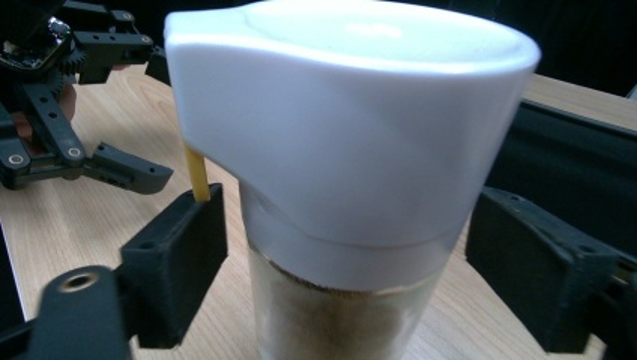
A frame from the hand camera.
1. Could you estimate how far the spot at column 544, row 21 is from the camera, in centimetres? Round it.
Approx. 155 cm
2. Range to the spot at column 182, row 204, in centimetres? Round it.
Approx. 8 cm
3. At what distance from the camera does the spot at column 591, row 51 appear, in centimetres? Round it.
Approx. 146 cm
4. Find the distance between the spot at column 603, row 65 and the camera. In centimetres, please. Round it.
Approx. 145 cm
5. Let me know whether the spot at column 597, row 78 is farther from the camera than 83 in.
Nope
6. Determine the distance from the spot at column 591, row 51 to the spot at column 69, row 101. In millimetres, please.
Approx. 1940 mm
